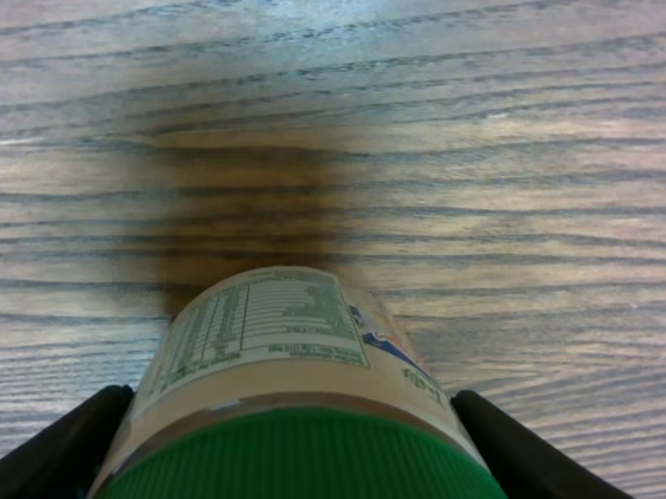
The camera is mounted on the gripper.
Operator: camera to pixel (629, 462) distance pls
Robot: Pixel (629, 462) has a depth from the camera of 148 mm.
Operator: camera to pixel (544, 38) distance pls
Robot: Pixel (544, 38) has a depth from the camera of 109 mm.
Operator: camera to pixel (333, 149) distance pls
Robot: Pixel (333, 149) has a depth from the camera of 109 mm.
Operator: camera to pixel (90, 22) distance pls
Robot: Pixel (90, 22) has a depth from the camera of 94 mm.
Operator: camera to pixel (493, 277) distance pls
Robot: Pixel (493, 277) has a depth from the camera of 124 mm.
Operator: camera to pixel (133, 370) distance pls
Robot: Pixel (133, 370) has a depth from the camera of 117 mm.
